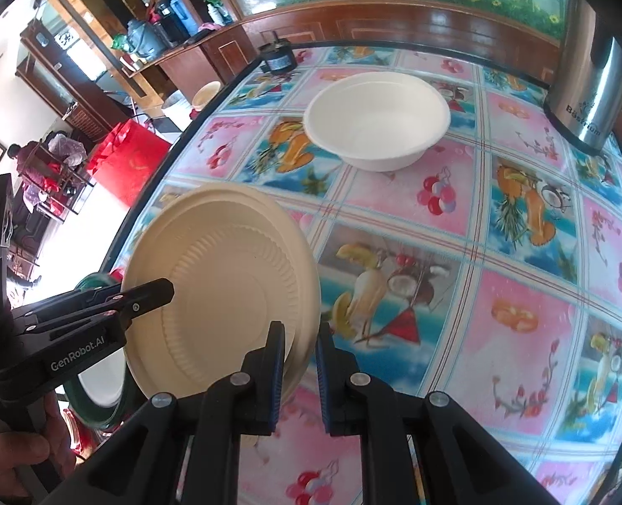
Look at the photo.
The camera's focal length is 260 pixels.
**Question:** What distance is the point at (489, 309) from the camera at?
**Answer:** Depth: 17.6cm.

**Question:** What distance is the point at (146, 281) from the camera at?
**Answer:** Depth: 15.9cm.

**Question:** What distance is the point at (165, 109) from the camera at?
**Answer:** Depth: 143.1cm.

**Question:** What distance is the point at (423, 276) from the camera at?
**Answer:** Depth: 20.4cm.

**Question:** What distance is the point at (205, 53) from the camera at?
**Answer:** Depth: 98.2cm.

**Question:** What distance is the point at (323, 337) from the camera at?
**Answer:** Depth: 10.2cm.

